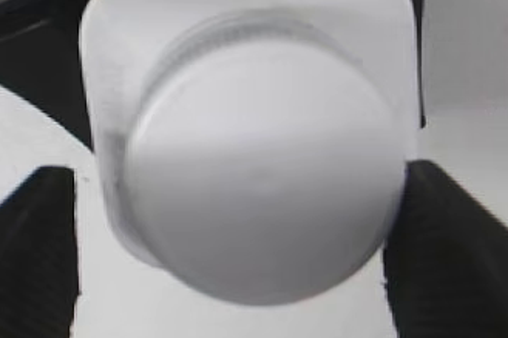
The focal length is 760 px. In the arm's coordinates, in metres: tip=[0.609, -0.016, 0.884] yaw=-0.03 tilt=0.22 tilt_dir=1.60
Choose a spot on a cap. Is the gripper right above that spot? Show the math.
Cap: at (260, 185)
Where the gripper would land: (233, 221)
Offset right in the image: about 0.004 m
Offset up in the image: about 0.013 m
Image right, in the arm's axes = (cos(yaw), sin(yaw)) = (cos(-0.03), sin(-0.03)) = (1.000, -0.030)
Image up, in the arm's axes = (-sin(yaw), cos(yaw)) = (0.030, 1.000)
Move = offset right * image right + offset up * image up = 0.004 * (1.000, -0.030) + 0.013 * (0.030, 1.000) = (0.004, 0.013) m
Target = tip + move = (0.609, -0.016) + (0.004, 0.013) = (0.613, -0.003) m
Distance to move = sqrt(0.004^2 + 0.013^2) = 0.014 m
Lined up (within 0.02 m)? 0.014 < 0.02, so yes
